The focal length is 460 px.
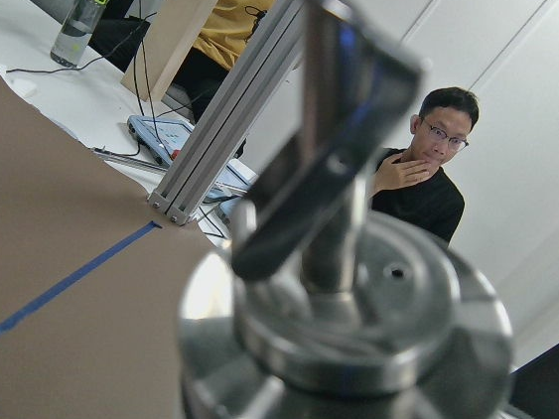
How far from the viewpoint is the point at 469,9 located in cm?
221.3

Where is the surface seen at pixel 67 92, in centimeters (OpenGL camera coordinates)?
(-48.7, 26.8, -104.3)

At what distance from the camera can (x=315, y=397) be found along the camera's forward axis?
129mm

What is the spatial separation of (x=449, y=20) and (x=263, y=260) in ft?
8.054

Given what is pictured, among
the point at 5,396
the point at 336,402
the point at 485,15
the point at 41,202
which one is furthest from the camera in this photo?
the point at 485,15

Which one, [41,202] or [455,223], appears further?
[455,223]

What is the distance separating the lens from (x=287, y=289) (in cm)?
14.4

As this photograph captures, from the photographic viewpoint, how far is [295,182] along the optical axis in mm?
126

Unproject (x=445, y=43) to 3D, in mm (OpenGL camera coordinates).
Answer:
(821, 824, -2278)

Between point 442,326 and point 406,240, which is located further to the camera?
point 406,240

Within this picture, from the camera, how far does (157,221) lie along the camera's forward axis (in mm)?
643

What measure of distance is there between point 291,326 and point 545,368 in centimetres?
79.0

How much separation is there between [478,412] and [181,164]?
0.558 meters

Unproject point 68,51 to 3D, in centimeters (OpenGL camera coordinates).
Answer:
(-53.2, 39.8, -114.3)

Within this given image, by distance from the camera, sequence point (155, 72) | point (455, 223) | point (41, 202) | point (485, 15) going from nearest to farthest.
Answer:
point (41, 202)
point (155, 72)
point (455, 223)
point (485, 15)

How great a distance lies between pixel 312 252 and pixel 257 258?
0.055ft

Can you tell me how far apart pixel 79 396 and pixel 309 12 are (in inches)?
14.83

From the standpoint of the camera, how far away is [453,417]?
0.123m

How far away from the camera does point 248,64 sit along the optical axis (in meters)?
0.577

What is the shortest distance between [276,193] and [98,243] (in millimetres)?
462

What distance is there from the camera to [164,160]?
1.009 m

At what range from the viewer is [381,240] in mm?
161
